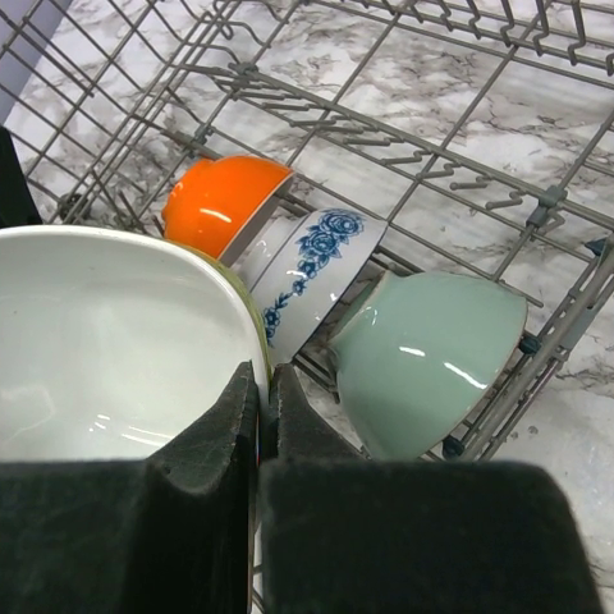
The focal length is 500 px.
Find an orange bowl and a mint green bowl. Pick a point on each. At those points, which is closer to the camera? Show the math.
Orange bowl: at (220, 204), depth ~ 31.7 cm
Mint green bowl: at (422, 342), depth ~ 23.3 cm
Depths: 23.3 < 31.7
Closer to the camera: mint green bowl
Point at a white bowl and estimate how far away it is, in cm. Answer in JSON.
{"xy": [87, 342], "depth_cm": 17.0}
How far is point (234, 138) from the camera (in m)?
0.510
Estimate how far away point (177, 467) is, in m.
0.075
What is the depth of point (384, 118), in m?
0.447
